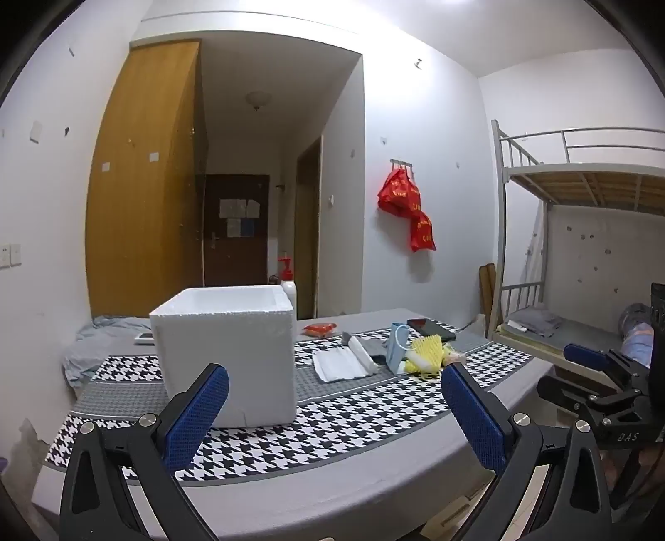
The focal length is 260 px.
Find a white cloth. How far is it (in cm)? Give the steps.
Location: (340, 363)
Endpoints: (317, 374), (367, 353)
Size in pixels = √((367 - 317)² + (374 - 353)²) = 54 px
True size ≈ 10.5 cm
Distance = focal length × true size / size in pixels = 260 × 10.5 / 54 = 50.6 cm
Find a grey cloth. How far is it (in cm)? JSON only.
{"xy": [536, 318], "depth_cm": 138.2}
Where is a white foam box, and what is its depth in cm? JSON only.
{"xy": [241, 329], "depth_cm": 27.5}
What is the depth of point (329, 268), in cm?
220.7
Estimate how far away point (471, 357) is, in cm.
50.7
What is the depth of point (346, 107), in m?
1.726
